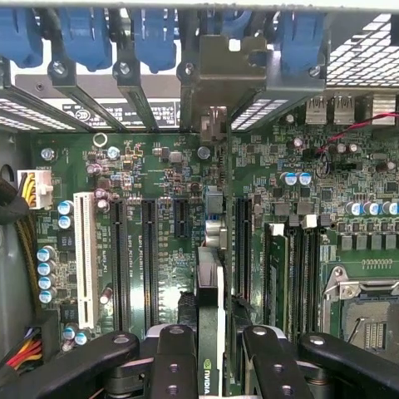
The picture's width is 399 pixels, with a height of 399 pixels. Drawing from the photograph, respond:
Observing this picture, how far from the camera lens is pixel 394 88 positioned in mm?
183

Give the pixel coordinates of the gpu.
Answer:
[212,273]

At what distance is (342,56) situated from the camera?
13.4 centimetres

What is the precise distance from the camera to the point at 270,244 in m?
0.213

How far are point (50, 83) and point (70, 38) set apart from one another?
2.9 cm

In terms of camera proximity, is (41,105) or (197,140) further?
(197,140)

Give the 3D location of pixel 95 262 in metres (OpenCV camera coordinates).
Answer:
(-0.067, 0.041, 0.212)

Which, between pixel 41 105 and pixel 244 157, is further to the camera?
pixel 244 157

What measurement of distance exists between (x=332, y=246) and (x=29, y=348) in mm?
200

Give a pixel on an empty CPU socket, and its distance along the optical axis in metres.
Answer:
(371, 311), 0.228 metres

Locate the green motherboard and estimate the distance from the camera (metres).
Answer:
(155,166), 0.213 metres

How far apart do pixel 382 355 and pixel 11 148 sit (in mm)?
285

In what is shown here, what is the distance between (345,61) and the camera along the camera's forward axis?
5.55 inches

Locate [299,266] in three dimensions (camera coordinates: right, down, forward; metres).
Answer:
(0.068, 0.045, 0.221)

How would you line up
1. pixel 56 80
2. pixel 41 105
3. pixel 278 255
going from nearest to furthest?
pixel 56 80
pixel 41 105
pixel 278 255

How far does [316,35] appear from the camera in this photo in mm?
92

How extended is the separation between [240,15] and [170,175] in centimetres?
13.0

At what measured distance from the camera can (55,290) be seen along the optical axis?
0.695ft

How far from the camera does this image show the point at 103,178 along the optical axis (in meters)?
0.211

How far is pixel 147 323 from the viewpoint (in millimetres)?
219
